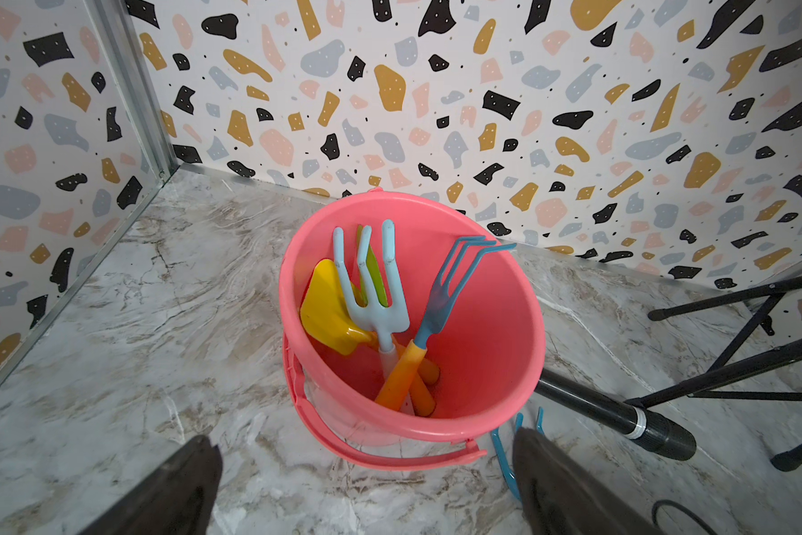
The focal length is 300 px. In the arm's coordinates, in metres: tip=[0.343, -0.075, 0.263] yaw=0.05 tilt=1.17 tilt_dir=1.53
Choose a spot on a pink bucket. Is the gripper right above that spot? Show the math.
Pink bucket: at (500, 322)
Going straight down, the gripper lands at: (309, 510)
Offset right in the picture ~ 0.145 m
Offset up in the picture ~ 0.122 m
Picture right, in the arm's axes = (cos(yaw), sin(yaw)) = (cos(0.05), sin(0.05)) = (0.999, 0.050)
Picture up, in the arm's axes = (-sin(yaw), cos(yaw)) = (-0.050, 0.999)
Move = offset right * picture right + offset up * picture up = 0.145 * (0.999, 0.050) + 0.122 * (-0.050, 0.999) = (0.139, 0.129) m
Goal = tip + move = (0.343, -0.075) + (0.139, 0.129) = (0.482, 0.054) m
Distance to move = sqrt(0.139**2 + 0.129**2) = 0.190 m
Lined up (within 0.02 m)? 0.190 >= 0.02, so no
